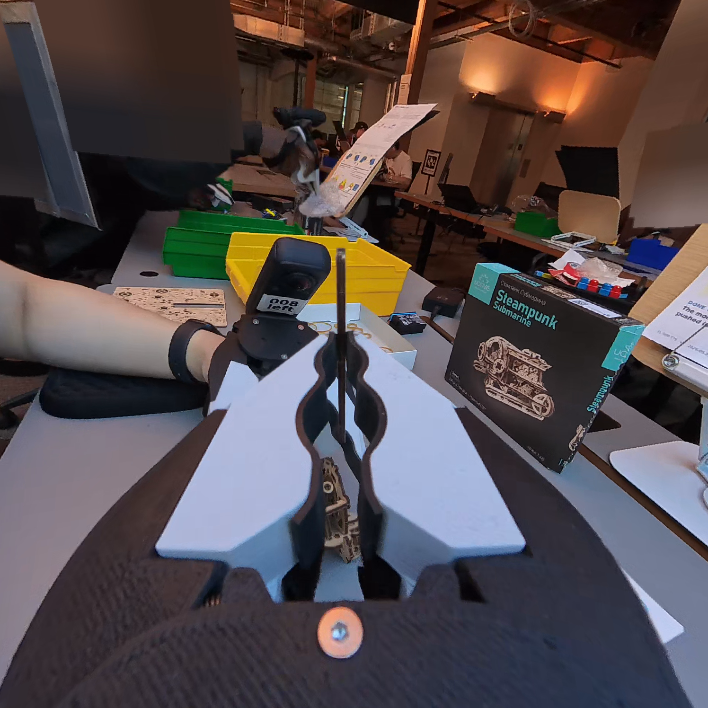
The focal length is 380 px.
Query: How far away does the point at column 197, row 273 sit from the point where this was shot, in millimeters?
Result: around 800 mm
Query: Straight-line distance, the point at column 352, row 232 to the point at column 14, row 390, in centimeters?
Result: around 147.0 cm
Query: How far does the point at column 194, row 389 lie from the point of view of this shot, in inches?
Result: around 16.6 in
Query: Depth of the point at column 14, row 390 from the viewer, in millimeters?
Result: around 1474 mm
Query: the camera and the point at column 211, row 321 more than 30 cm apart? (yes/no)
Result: yes
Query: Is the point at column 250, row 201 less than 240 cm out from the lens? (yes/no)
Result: yes
